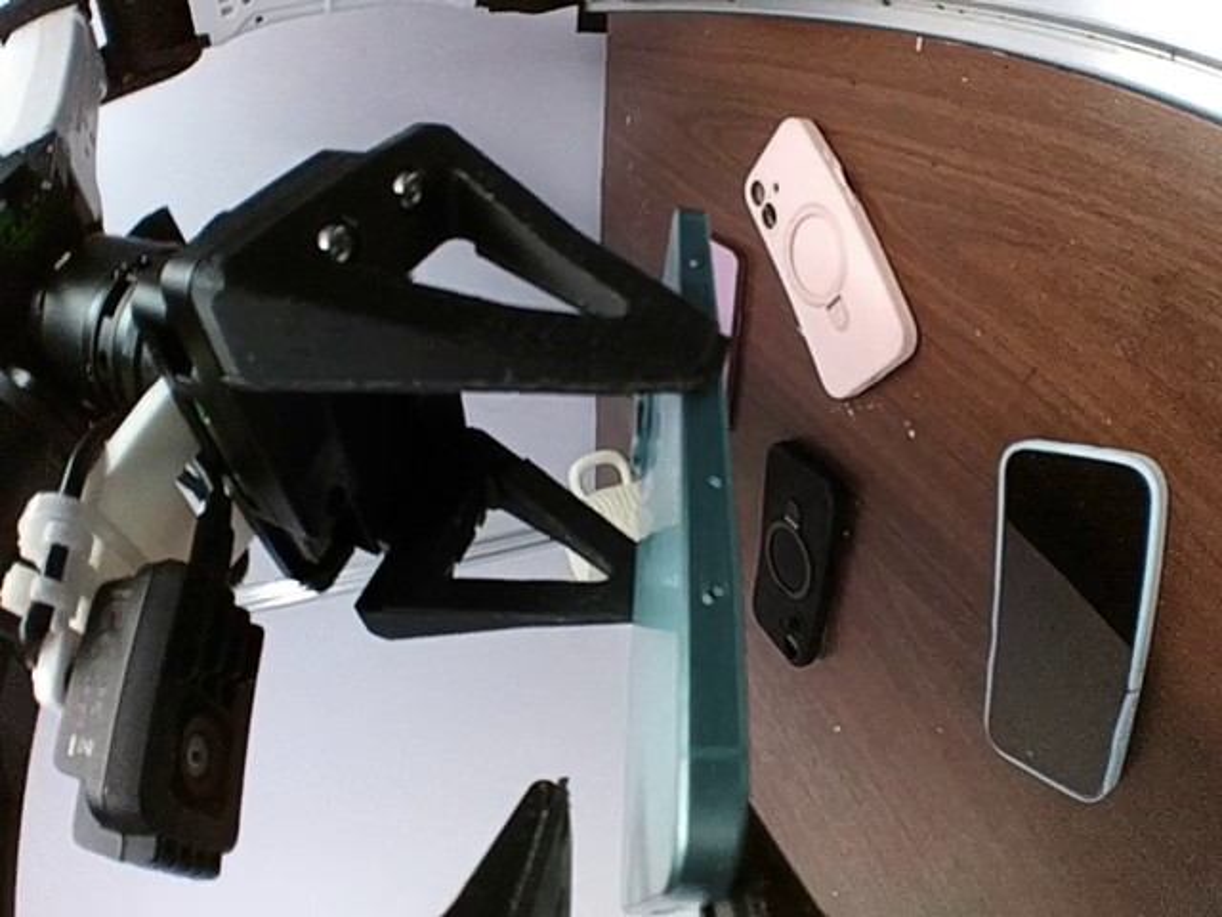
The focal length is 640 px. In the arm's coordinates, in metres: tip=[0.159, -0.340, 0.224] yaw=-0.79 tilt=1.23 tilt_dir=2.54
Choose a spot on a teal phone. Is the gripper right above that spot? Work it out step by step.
Teal phone: at (684, 820)
Going straight down, the gripper lands: right of the picture
Gap right in the picture ≈ 0.018 m, after correcting for the viewing angle (in raw pixels, the point is left of the landing spot)
Gap up in the picture ≈ 0.034 m
Picture right, in the arm's axes = (cos(yaw), sin(yaw)) = (cos(-0.79), sin(-0.79)) = (0.704, -0.710)
Picture up, in the arm's axes = (-sin(yaw), cos(yaw)) = (0.710, 0.704)
Move = gap right × picture right + gap up × picture up = 0.018 × (0.704, -0.710) + 0.034 × (0.710, 0.704) = (0.037, 0.011) m
Target = tip + move = (0.159, -0.340) + (0.037, 0.011) = (0.196, -0.329) m
Distance to move = √(0.037² + 0.011²) = 0.039 m
Lined up (within 0.02 m)? 0.039 ≥ 0.02, so no
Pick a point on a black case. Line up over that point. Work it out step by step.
Black case: at (804, 526)
Going straight down, the gripper lands: right of the picture
Gap right in the picture ≈ -0.208 m
Gap up in the picture ≈ -0.152 m
Picture right, in the arm's axes = (cos(yaw), sin(yaw)) = (cos(-0.79), sin(-0.79)) = (0.704, -0.710)
Picture up, in the arm's axes = (-sin(yaw), cos(yaw)) = (0.710, 0.704)
Move = gap right × picture right + gap up × picture up = -0.208 × (0.704, -0.710) + (-0.152) × (0.710, 0.704) = (-0.254, 0.041) m
Target = tip + move = (0.159, -0.340) + (-0.254, 0.041) = (-0.095, -0.299) m
Distance to move = √((-0.254)² + 0.041²) = 0.257 m
Already lined up (within 0.02 m)? 0.257 ≥ 0.02, so no
